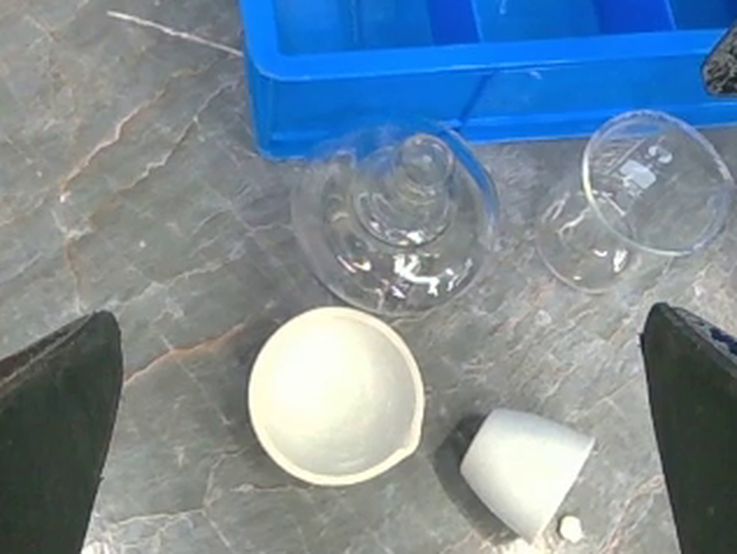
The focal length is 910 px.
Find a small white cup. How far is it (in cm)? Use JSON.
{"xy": [521, 464], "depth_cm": 32.7}
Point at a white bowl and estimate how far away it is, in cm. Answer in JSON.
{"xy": [335, 378], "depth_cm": 34.4}
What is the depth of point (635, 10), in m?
0.398
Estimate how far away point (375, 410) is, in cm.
34.2
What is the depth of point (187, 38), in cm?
39.9
